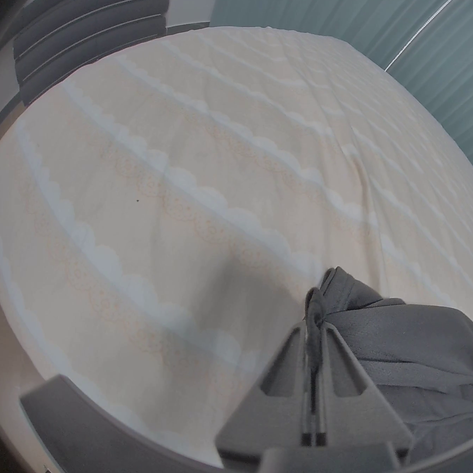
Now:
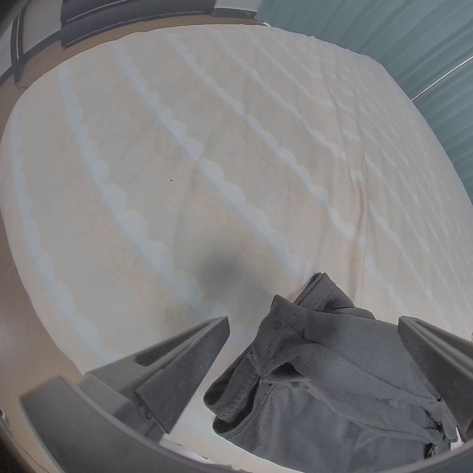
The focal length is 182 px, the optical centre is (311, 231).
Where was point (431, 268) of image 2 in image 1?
[449, 234]
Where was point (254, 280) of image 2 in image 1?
[256, 294]
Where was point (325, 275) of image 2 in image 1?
[339, 269]
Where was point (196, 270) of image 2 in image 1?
[185, 297]
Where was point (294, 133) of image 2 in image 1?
[269, 119]
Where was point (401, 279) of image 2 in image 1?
[422, 252]
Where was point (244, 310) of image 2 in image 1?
[253, 332]
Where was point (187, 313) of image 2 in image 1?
[186, 350]
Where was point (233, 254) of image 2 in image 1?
[224, 269]
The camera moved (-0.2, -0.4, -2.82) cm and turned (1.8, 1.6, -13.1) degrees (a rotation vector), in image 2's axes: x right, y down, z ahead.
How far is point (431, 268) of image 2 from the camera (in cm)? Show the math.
In image 1: (449, 234)
Lens distortion: too large to triangulate
Depth by eye ≈ 32.2 cm
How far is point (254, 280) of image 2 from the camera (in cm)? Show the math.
In image 1: (256, 294)
Lens distortion: small
Without the rotation = (256, 294) rotated by (-1.8, -1.6, 13.1) degrees = (236, 286)
Shift in x = 236 − 254 = -18 px
Pixels from centre = 236 − 311 = -75 px
Depth = (focal length × move right − pixels from centre × move ahead) ÷ shift = (182 × (-0.2) − (-75) × (-2.82)) ÷ (-18) = (-36.4 − 211.5) ÷ (-18) = -247.9 ÷ (-18) = 13.8 cm
